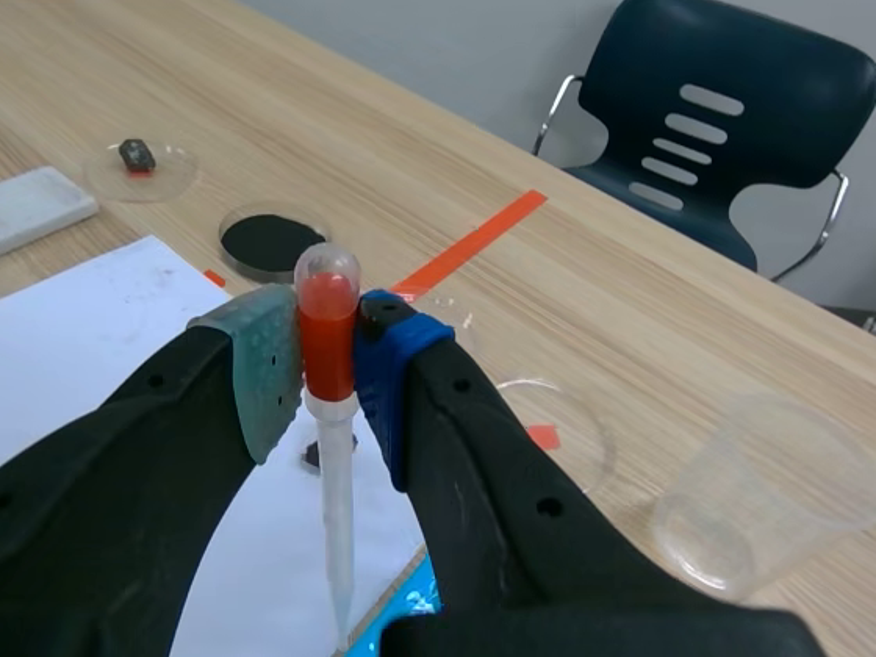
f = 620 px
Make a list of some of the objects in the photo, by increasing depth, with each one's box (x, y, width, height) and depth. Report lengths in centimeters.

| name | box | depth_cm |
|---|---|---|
| clear plastic cup | [652, 396, 224, 205] | 34.0 |
| clear petri dish | [497, 379, 118, 115] | 40.9 |
| clear petri dish | [411, 293, 68, 67] | 46.7 |
| black powder dish | [219, 203, 111, 80] | 47.8 |
| clear petri dish | [83, 139, 116, 63] | 50.9 |
| red tape strip | [393, 191, 155, 109] | 51.6 |

